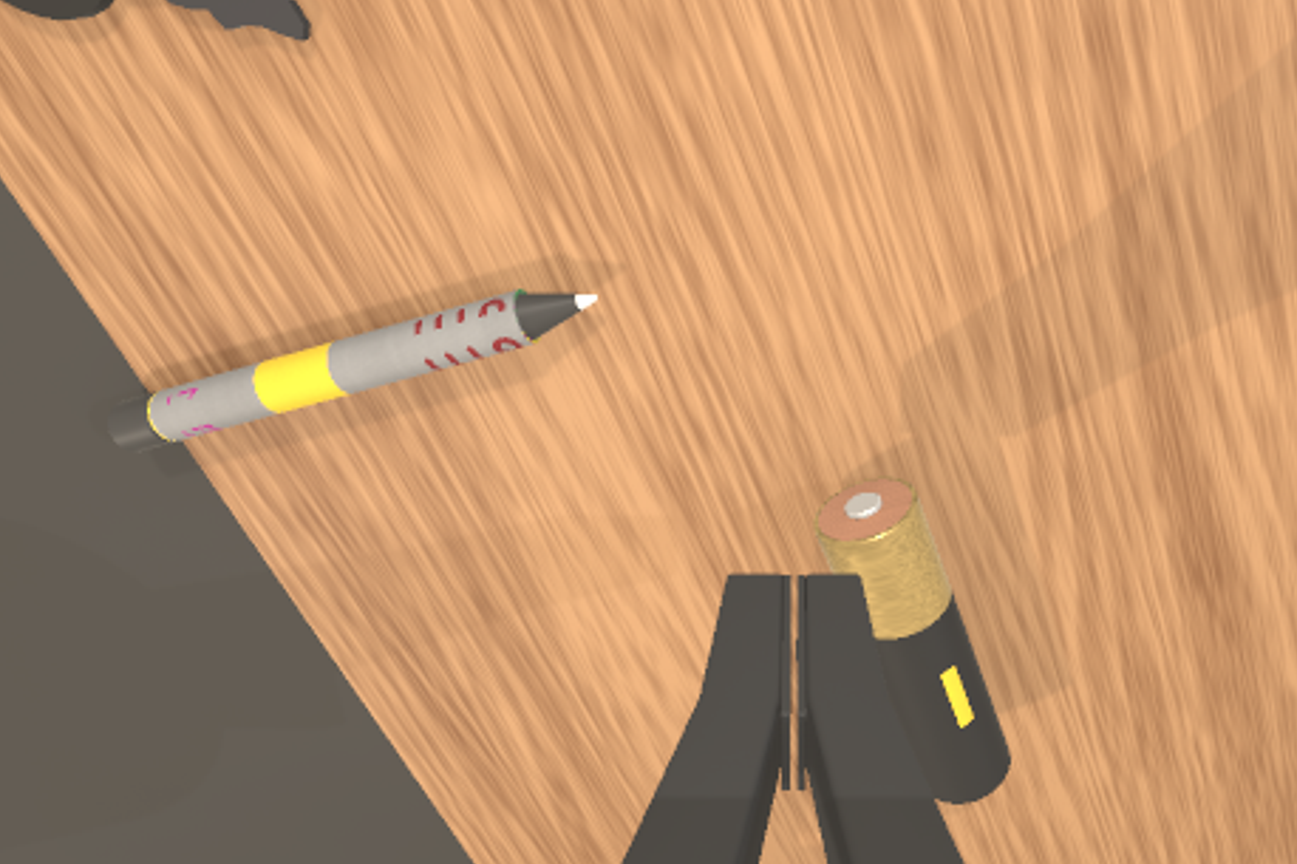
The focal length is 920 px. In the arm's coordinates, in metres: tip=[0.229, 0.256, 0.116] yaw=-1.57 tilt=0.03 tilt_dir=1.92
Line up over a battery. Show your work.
Battery: pixel (918, 635)
Going straight down, the gripper lands at: (798, 504)
Offset right in the picture ≈ 0.023 m
Offset up in the picture ≈ -0.016 m
Picture right, in the arm's axes = (cos(yaw), sin(yaw)) = (cos(-1.57), sin(-1.57)) = (0.001, -1.000)
Picture up, in the arm's axes = (-sin(yaw), cos(yaw)) = (1.000, 0.001)
Move = offset right · picture right + offset up · picture up = 0.023 · (0.001, -1.000) + (-0.016) · (1.000, 0.001) = (-0.016, -0.023) m
Goal = tip + move = (0.229, 0.256) + (-0.016, -0.023) = (0.213, 0.233) m
Distance to move = √((-0.016)² + (-0.023)²) = 0.028 m
Lined up before the move (within 0.02 m)? 0.028 ≥ 0.02, so no
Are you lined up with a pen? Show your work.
Pen: pixel (341, 366)
Going straight down, the gripper lands at: (798, 504)
Offset right in the picture ≈ -0.084 m
Offset up in the picture ≈ 0.035 m
Picture right, in the arm's axes = (cos(yaw), sin(yaw)) = (cos(-1.57), sin(-1.57)) = (0.001, -1.000)
Picture up, in the arm's axes = (-sin(yaw), cos(yaw)) = (1.000, 0.001)
Move = offset right · picture right + offset up · picture up = -0.084 · (0.001, -1.000) + 0.035 · (1.000, 0.001) = (0.035, 0.084) m
Goal = tip + move = (0.229, 0.256) + (0.035, 0.084) = (0.264, 0.340) m
Distance to move = √(0.035² + 0.084²) = 0.091 m
Lined up (within 0.02 m)? 0.091 ≥ 0.02, so no
